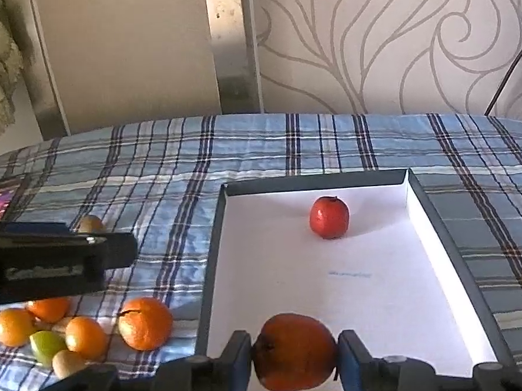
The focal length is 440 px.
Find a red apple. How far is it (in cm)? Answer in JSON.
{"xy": [329, 217], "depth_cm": 35.8}
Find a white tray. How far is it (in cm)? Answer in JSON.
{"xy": [441, 249], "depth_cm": 31.5}
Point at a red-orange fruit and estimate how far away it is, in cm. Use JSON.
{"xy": [295, 353], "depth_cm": 13.1}
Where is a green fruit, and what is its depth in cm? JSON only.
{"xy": [48, 346], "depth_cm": 27.0}
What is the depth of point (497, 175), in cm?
44.3
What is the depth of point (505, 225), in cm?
37.2
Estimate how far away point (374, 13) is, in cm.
58.9
